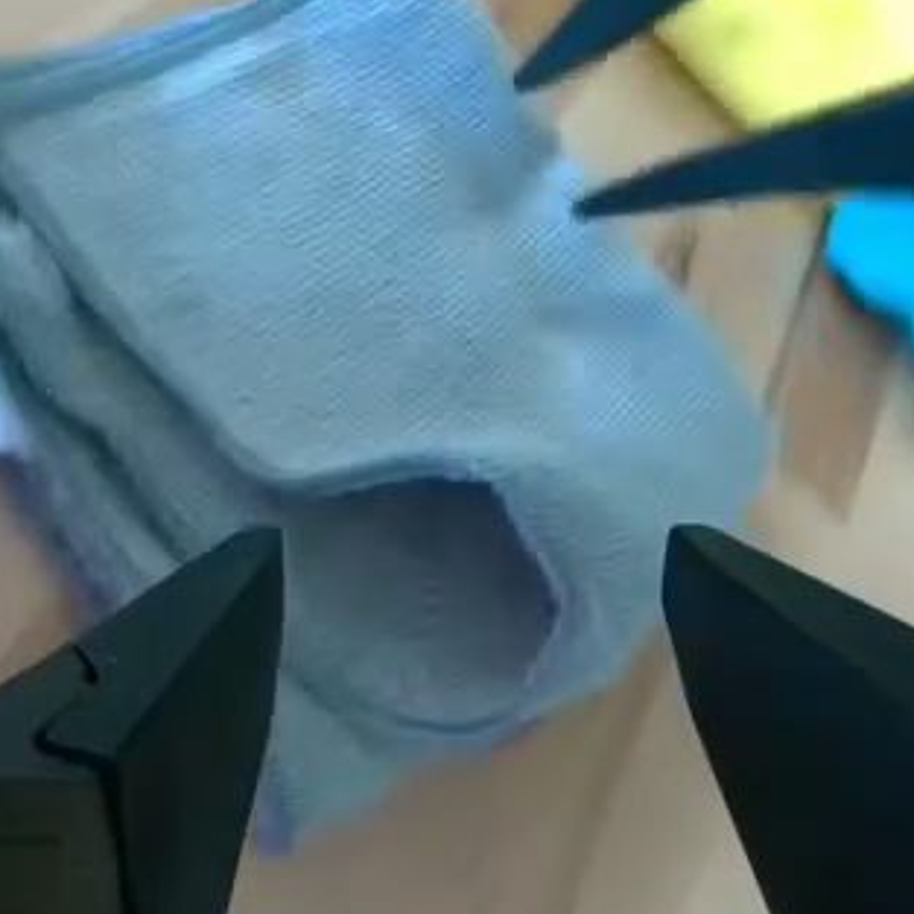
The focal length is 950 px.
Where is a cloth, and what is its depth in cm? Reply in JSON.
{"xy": [226, 208], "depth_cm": 19.4}
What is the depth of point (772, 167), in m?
0.18
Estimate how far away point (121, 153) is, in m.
0.19
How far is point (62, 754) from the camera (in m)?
0.06
